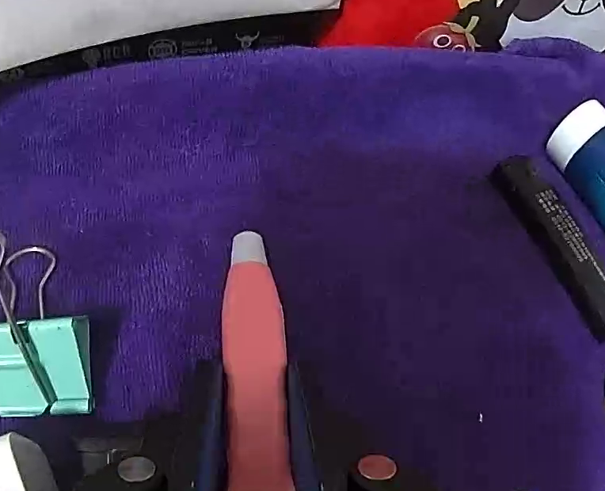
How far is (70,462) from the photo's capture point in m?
0.105

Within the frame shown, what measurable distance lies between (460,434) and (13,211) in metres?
0.154

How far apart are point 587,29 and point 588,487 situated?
20.1 cm

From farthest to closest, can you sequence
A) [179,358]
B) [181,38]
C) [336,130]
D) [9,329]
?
1. [336,130]
2. [181,38]
3. [179,358]
4. [9,329]

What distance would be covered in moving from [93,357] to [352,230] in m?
0.090

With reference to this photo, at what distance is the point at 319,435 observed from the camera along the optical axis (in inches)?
3.46

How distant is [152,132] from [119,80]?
20mm

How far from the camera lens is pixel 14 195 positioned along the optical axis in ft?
0.446

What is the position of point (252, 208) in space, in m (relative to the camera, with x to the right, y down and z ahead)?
(-0.016, -0.012, 0.157)

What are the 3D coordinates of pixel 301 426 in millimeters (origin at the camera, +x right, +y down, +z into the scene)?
(0, 37, 94)

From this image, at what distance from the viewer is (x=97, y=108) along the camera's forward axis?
139mm

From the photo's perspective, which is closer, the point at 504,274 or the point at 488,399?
the point at 488,399

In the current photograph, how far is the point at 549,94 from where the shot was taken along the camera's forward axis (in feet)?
0.620

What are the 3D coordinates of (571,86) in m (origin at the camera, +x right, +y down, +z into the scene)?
(0.124, -0.071, 0.189)

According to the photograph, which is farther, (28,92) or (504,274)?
(504,274)

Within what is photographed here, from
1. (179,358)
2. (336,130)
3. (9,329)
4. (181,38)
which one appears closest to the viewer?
(9,329)

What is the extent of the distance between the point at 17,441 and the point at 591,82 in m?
0.254

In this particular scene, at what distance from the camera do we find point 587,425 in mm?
137

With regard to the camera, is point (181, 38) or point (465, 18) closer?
point (181, 38)

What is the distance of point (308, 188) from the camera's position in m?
0.165

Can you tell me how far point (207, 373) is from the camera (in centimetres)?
10.9

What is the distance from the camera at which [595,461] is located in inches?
5.14

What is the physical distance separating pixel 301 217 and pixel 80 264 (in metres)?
0.072
